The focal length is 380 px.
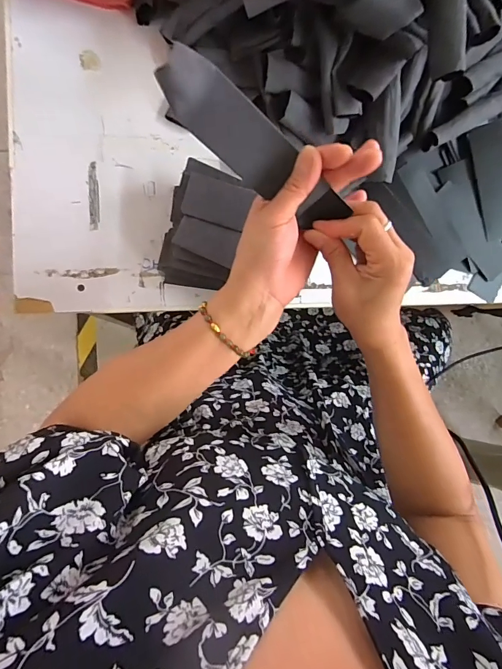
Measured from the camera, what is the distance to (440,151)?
0.504 m

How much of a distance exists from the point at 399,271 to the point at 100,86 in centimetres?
42.0

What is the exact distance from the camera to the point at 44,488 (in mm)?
228

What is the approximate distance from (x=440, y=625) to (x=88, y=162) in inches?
21.41

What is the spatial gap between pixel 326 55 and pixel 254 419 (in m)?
0.409

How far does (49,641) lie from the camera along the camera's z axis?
0.164 m

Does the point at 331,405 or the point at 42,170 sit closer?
the point at 42,170

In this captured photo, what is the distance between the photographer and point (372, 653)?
19.8 cm

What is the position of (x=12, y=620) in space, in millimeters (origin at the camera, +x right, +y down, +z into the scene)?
(-111, 133, 176)

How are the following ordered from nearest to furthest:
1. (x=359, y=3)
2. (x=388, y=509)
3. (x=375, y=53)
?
1. (x=388, y=509)
2. (x=359, y=3)
3. (x=375, y=53)

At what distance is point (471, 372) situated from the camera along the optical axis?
1.388 meters

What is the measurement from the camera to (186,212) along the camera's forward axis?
414 millimetres

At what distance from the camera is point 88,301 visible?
1.466ft

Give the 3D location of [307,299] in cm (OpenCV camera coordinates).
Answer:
(7.4, -4.6, 49.1)

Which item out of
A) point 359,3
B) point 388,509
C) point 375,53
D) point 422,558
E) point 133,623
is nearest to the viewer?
point 133,623

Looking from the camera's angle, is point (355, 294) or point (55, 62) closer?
point (355, 294)

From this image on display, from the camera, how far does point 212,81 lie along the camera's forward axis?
26.6cm

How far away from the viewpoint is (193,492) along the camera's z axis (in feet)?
0.847

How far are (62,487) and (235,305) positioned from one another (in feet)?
0.585

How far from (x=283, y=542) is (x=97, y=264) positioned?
357 mm

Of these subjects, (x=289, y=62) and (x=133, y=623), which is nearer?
(x=133, y=623)

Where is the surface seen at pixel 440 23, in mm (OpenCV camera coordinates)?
(185, -303, 368)

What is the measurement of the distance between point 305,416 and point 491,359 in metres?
1.273
